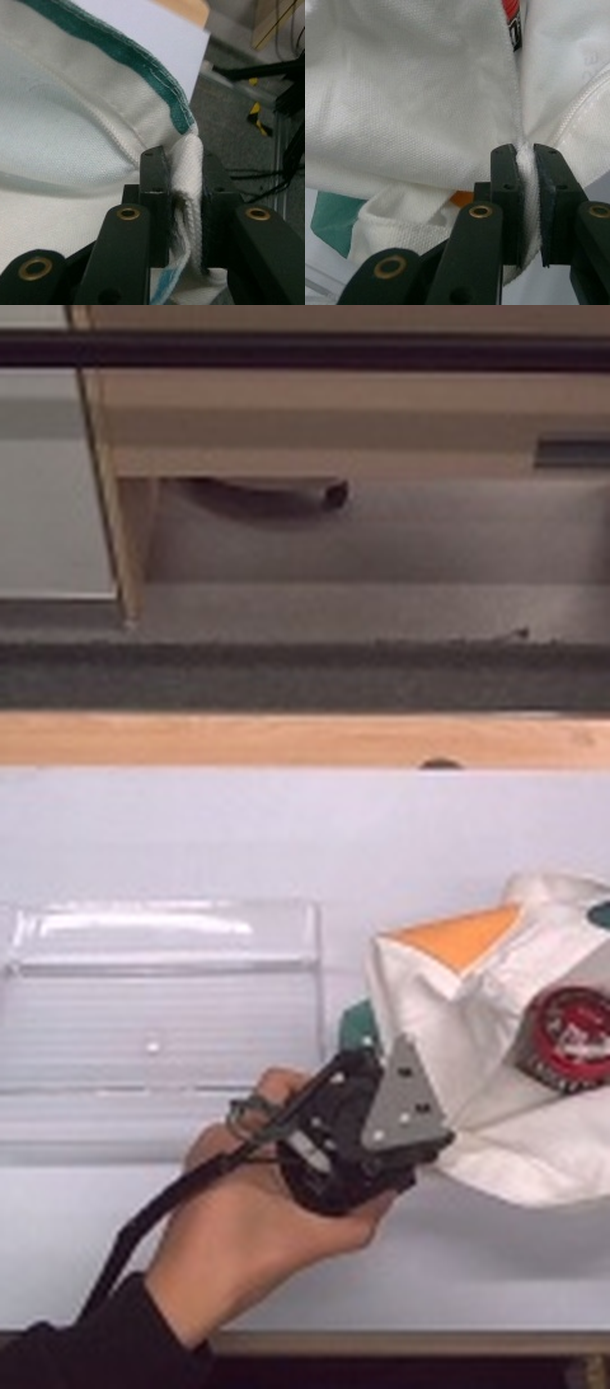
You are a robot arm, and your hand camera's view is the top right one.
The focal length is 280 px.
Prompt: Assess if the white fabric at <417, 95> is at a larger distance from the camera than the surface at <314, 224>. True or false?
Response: False.

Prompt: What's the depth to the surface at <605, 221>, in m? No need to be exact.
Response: Approximately 0.06 metres.

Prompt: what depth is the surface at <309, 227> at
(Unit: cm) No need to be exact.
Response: Approximately 20 centimetres.

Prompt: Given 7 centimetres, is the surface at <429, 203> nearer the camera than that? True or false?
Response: False.

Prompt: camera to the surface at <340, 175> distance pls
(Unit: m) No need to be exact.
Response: Approximately 0.12 metres.

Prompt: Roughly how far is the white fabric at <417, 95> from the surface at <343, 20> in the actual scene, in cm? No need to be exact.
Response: Approximately 4 centimetres.

